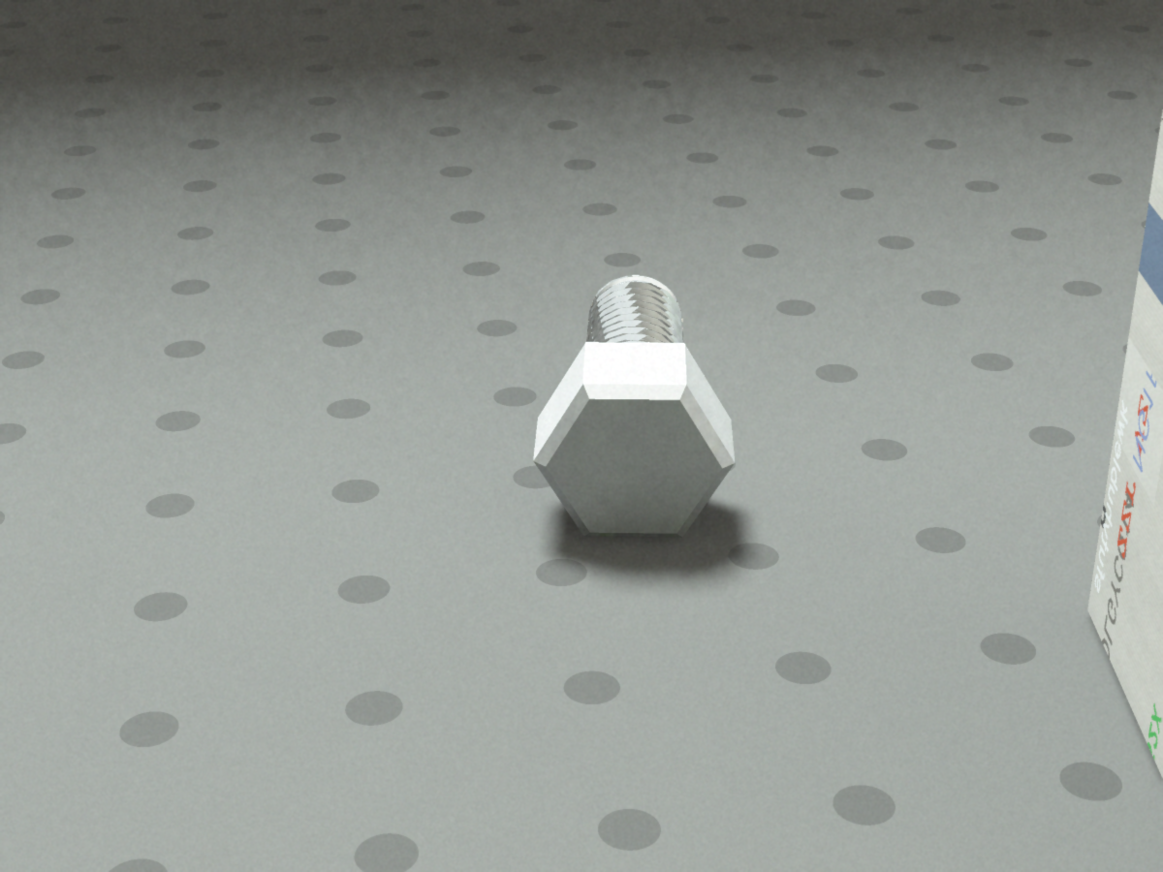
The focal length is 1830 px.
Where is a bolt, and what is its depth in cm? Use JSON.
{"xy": [634, 420], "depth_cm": 25.6}
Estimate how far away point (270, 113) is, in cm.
44.1
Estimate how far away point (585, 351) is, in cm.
26.5
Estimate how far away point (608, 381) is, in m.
0.256
